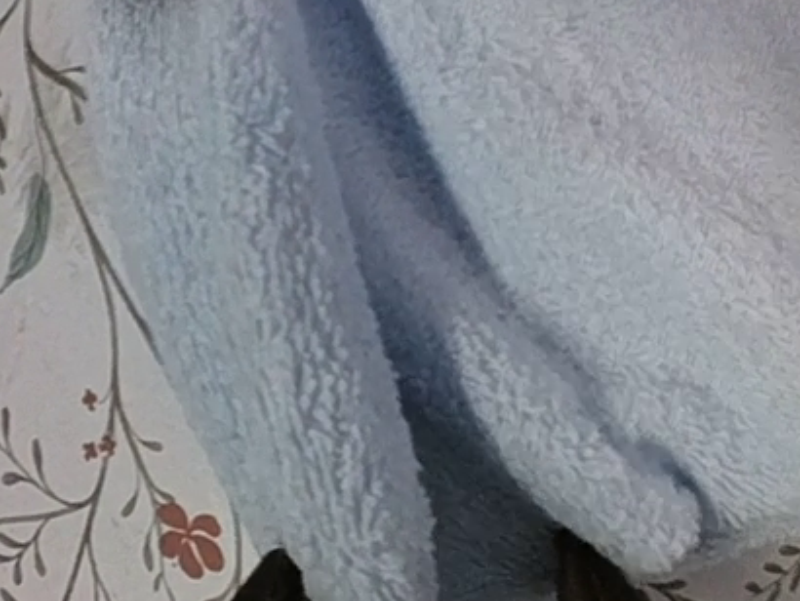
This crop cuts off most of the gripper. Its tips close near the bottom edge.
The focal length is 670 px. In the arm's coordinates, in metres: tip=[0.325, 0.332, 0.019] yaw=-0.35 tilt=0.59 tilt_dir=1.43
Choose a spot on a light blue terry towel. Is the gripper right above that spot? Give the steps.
Light blue terry towel: at (574, 160)
Spot straight below the gripper: (433, 575)
Gap right in the image ≈ 0.024 m
Gap up in the image ≈ 0.064 m
Image right, in the arm's axes = (cos(yaw), sin(yaw)) = (cos(-0.35), sin(-0.35)) = (0.939, -0.343)
Image up, in the arm's axes = (-sin(yaw), cos(yaw)) = (0.343, 0.939)
Move = gap right × image right + gap up × image up = 0.024 × (0.939, -0.343) + 0.064 × (0.343, 0.939) = (0.044, 0.052) m
Goal = tip + move = (0.325, 0.332) + (0.044, 0.052) = (0.369, 0.384) m
Length of the move = √(0.044² + 0.052²) = 0.068 m
Lined up (within 0.02 m)? 0.068 ≥ 0.02, so no
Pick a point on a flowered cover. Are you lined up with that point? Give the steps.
Flowered cover: at (20, 537)
Spot straight below the gripper: (433, 575)
Gap right in the image ≈ -0.094 m
Gap up in the image ≈ -0.008 m (measured in the arm's xy plane; from this camera angle, the point appears above the landing spot)
Image right, in the arm's axes = (cos(yaw), sin(yaw)) = (cos(-0.35), sin(-0.35)) = (0.939, -0.343)
Image up, in the arm's axes = (-sin(yaw), cos(yaw)) = (0.343, 0.939)
Move = gap right × image right + gap up × image up = -0.094 × (0.939, -0.343) + (-0.008) × (0.343, 0.939) = (-0.091, 0.025) m
Goal = tip + move = (0.325, 0.332) + (-0.091, 0.025) = (0.234, 0.357) m
Length of the move = √((-0.091)² + 0.025²) = 0.094 m
Lined up (within 0.02 m)? 0.094 ≥ 0.02, so no
